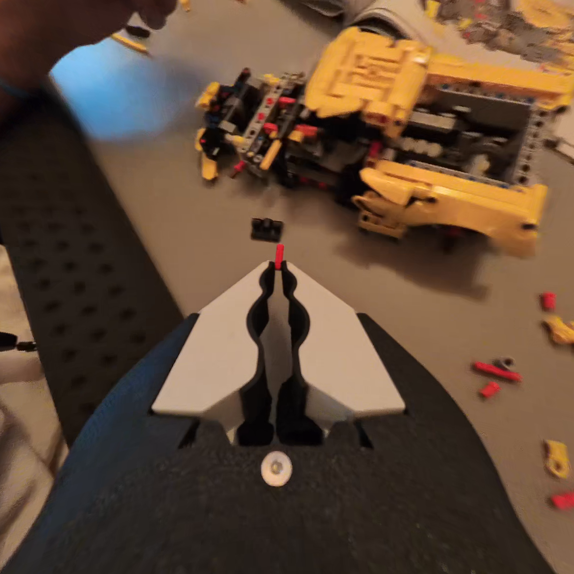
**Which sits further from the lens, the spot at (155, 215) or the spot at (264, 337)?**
As for the spot at (264, 337) and the spot at (155, 215), the farther away is the spot at (155, 215).

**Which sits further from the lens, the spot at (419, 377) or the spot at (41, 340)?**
As for the spot at (41, 340) and the spot at (419, 377), the farther away is the spot at (41, 340).

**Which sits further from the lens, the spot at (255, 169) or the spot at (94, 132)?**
As for the spot at (94, 132) and the spot at (255, 169), the farther away is the spot at (94, 132).

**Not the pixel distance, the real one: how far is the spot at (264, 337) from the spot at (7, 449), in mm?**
The distance separating the spot at (264, 337) and the spot at (7, 449) is roughly 186 millimeters.

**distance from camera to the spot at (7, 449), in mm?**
Relative to the camera, the spot at (7, 449) sits at a depth of 167 millimeters.

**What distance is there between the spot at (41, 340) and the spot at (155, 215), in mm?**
The distance from the spot at (41, 340) to the spot at (155, 215) is 126 millimeters.

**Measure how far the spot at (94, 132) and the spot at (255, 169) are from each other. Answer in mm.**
From the spot at (94, 132) to the spot at (255, 169) it is 197 millimeters.

